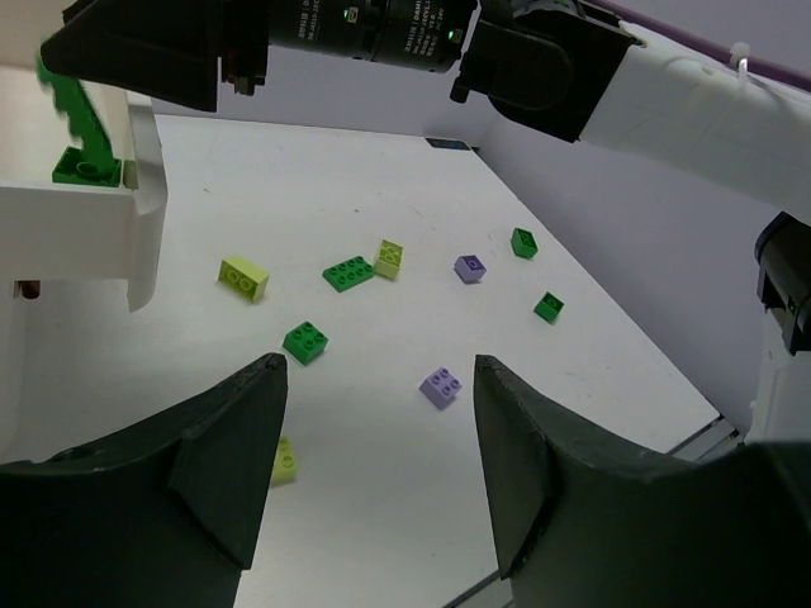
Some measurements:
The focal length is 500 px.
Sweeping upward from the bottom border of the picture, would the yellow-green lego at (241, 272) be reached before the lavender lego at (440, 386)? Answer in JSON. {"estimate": "no"}
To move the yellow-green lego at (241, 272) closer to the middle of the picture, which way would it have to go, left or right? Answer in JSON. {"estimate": "right"}
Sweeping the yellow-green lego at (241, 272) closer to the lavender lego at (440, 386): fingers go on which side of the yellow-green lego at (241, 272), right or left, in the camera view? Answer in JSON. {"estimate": "left"}
